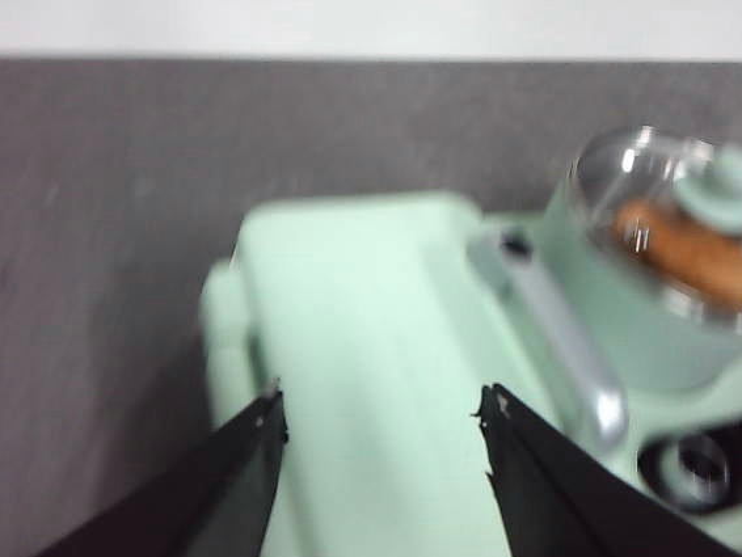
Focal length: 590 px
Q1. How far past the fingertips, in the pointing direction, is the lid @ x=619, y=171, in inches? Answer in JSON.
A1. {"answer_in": 11.3}

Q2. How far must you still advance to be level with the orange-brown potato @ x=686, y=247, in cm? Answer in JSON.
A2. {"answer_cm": 22.1}

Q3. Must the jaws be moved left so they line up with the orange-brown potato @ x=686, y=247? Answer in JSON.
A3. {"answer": false}

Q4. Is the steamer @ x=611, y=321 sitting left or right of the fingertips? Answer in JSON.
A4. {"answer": "right"}

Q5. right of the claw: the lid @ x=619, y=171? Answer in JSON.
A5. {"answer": true}

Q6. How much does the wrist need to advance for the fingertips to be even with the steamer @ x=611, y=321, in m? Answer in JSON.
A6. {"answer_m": 0.202}

